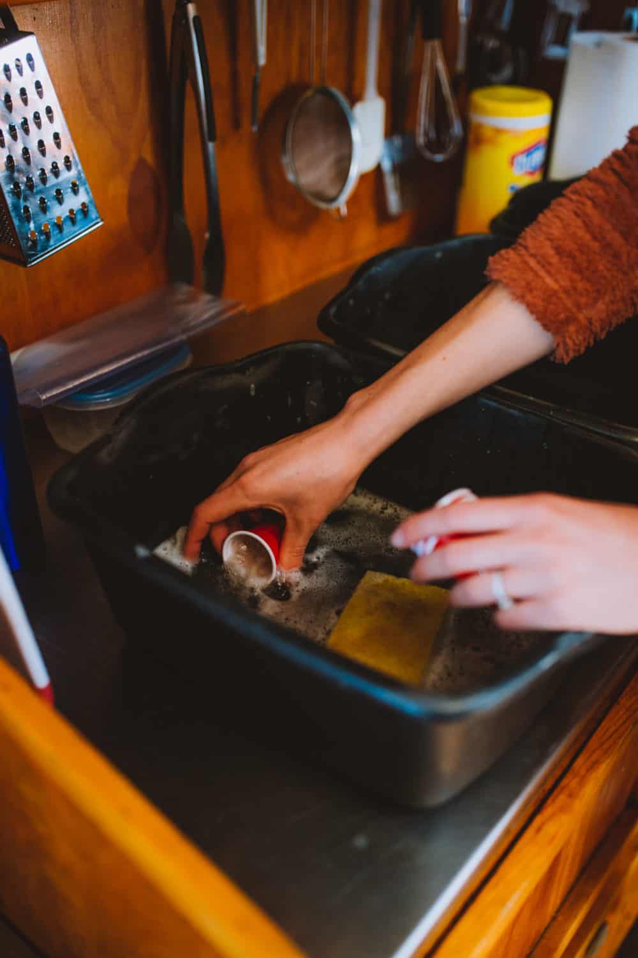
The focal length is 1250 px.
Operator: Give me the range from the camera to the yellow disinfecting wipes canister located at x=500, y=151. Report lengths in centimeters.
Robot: 151.4 cm.
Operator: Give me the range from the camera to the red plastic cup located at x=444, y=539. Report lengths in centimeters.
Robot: 91.5 cm.
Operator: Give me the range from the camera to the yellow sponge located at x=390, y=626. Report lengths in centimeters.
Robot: 101.5 cm.
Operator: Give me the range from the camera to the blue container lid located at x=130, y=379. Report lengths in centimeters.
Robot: 120.9 cm.
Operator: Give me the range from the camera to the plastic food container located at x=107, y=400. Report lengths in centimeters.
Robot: 119.3 cm.
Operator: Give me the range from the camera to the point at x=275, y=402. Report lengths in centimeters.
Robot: 115.5 cm.
